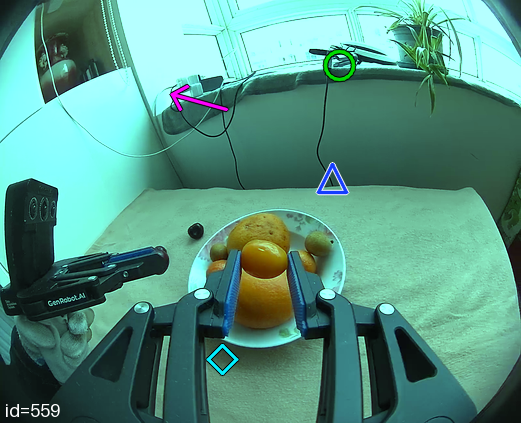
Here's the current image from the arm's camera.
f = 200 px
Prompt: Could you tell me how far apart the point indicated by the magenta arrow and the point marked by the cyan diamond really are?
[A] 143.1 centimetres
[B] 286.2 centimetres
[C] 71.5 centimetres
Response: [C] 71.5 centimetres

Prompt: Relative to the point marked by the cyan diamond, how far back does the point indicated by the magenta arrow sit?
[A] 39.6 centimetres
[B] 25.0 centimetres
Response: [A] 39.6 centimetres

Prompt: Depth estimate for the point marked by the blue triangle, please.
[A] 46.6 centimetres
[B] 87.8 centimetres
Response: [A] 46.6 centimetres

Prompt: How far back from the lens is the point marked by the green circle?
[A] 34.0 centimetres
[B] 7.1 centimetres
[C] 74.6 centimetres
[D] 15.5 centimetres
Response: [A] 34.0 centimetres

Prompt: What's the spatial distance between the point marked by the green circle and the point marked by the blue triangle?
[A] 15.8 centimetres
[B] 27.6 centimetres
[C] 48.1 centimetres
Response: [B] 27.6 centimetres

